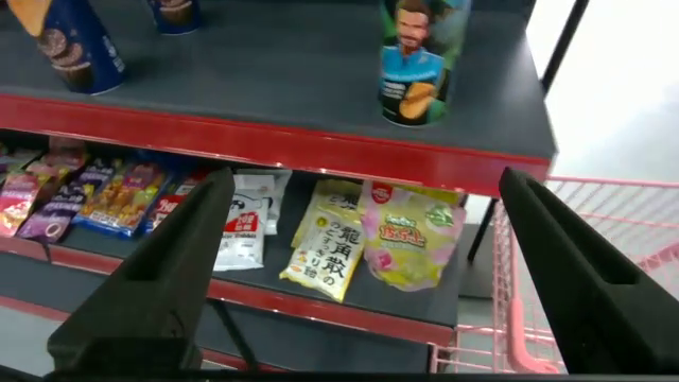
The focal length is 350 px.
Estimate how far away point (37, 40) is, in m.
0.32
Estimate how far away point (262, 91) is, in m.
0.35
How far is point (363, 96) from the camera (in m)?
0.34
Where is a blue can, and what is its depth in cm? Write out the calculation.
Position in the image: (74, 40)
Edge pixels: (51, 62), (105, 31)
Span in pixels = sqrt((105 - 51)^2 + (62 - 31)^2) = 62 px
Physical span: about 6.0 cm
Depth = focal length * physical span / span in pixels = 350 * 6.0 / 62 = 33.9 cm
